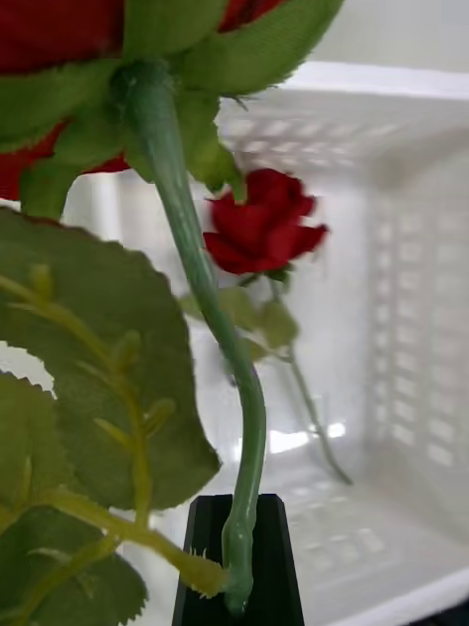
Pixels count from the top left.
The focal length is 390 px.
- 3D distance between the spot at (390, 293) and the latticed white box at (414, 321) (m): 0.035
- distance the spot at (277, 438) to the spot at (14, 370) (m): 0.226
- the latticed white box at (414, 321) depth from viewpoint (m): 0.346
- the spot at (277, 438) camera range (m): 0.357
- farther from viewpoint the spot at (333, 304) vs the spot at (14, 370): spot at (333, 304)
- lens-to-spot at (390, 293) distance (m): 0.366
